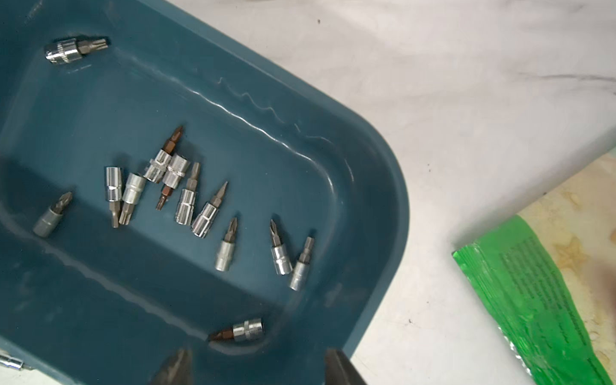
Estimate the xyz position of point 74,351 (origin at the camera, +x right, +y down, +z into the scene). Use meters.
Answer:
(-0.117, 0.075, 0.125)

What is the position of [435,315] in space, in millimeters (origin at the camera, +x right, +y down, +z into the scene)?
(83, 78, 209)

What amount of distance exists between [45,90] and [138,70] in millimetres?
63

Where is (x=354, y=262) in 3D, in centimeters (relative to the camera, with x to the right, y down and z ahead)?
(2.6, 3.9, 17.5)

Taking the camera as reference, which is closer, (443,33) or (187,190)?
(187,190)

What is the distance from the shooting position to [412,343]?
20.7 centimetres

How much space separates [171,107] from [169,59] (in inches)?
1.04

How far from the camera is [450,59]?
20.3 cm

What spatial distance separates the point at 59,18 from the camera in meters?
0.16

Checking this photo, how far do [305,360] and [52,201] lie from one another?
0.19 meters

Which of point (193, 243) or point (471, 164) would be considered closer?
point (193, 243)

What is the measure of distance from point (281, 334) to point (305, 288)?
0.110 ft

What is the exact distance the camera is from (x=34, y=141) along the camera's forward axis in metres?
0.16

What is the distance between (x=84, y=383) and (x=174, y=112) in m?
0.15

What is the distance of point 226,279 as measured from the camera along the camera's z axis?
186mm

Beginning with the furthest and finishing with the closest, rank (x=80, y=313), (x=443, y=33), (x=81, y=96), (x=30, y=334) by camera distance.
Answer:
(x=443, y=33)
(x=81, y=96)
(x=80, y=313)
(x=30, y=334)

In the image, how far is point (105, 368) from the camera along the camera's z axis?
0.13 metres

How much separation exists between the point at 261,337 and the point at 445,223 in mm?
141

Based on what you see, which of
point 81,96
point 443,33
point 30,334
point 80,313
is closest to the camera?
point 30,334

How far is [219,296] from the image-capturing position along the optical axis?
186 millimetres

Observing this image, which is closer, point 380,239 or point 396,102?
point 380,239

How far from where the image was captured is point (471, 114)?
0.21m

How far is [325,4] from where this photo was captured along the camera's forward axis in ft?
0.62
